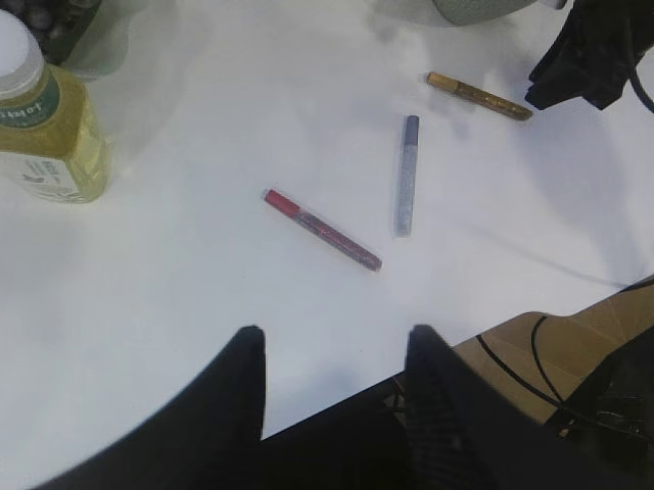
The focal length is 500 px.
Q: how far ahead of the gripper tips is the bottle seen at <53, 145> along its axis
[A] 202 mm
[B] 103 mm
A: A
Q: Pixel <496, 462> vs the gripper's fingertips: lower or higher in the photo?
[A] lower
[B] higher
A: A
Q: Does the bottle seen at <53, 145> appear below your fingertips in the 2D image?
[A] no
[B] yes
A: A
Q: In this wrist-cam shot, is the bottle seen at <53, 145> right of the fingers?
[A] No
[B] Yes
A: A
